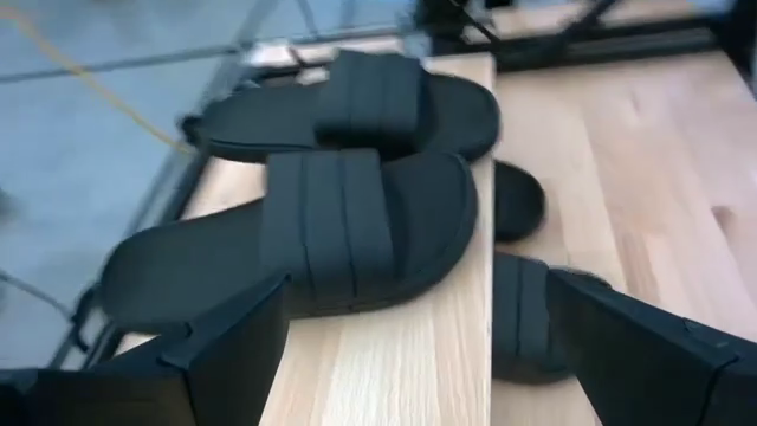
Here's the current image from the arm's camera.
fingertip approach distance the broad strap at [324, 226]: 11 centimetres
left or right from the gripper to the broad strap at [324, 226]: left
